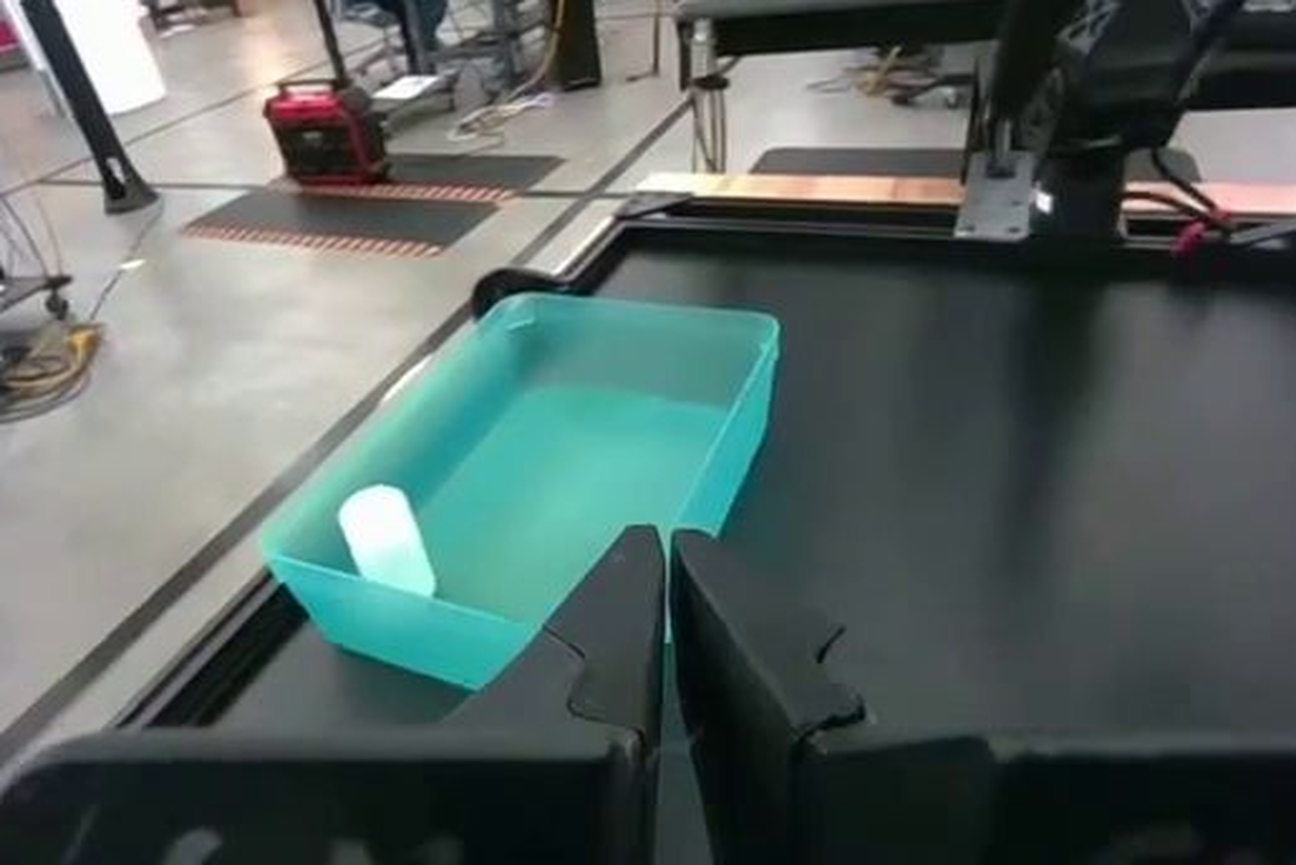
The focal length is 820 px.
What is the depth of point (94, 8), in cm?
434.7
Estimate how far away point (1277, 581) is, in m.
0.35
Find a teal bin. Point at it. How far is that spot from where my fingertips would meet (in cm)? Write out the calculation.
Where the fingertips would meet: pixel (668, 561), depth: about 11.0 cm
Teal bin: pixel (576, 427), depth: about 51.9 cm
Forward = object depth - fingertip depth = 51.9 - 11.0 = 40.9 cm
Right of the fingertips: about -2.0 cm
Down from the fingertips: about -1.3 cm
Distance = sqrt(forward^2 + right^2 + down^2) = sqrt(40.9^2 + (-2.0)^2 + (-1.3)^2) = 41.0 cm
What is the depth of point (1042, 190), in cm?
62.1
